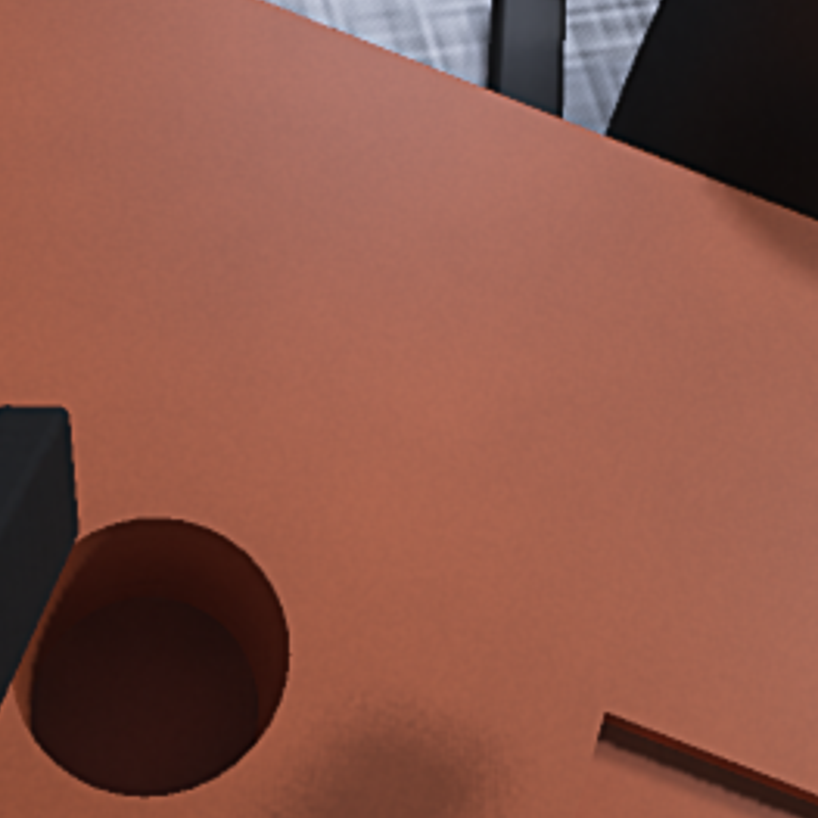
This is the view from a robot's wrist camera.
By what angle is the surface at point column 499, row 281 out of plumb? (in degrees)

90

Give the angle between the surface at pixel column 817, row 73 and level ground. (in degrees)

89

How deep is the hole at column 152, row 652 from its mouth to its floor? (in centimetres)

4

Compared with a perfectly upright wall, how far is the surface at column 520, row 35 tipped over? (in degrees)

90

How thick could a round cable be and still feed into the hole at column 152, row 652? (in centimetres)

3

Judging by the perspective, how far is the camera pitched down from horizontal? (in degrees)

69

